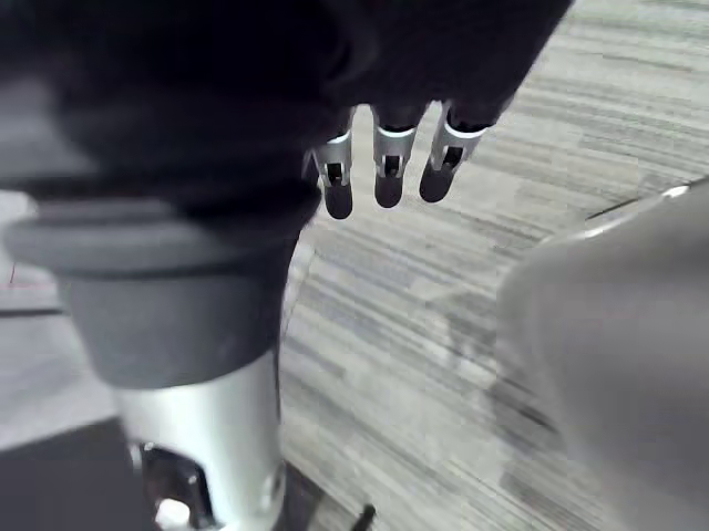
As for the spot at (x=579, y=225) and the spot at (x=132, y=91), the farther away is the spot at (x=579, y=225).
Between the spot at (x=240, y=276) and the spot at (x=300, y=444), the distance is 0.79m.
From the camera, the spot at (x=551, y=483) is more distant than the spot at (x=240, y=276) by 0.47m.
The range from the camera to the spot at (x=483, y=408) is 0.58m.
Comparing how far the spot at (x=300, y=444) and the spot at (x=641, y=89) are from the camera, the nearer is the spot at (x=641, y=89).
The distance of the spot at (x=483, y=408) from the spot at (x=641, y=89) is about 0.57m.
